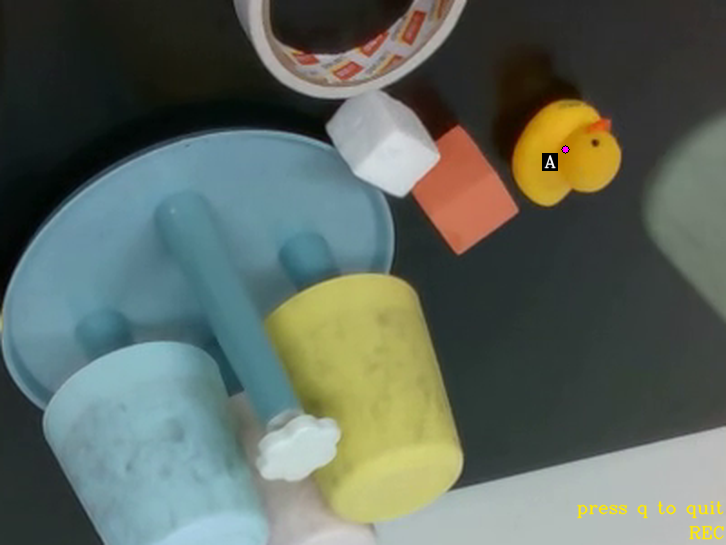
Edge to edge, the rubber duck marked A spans 44 millimeters.
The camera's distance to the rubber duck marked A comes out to 464 millimeters.
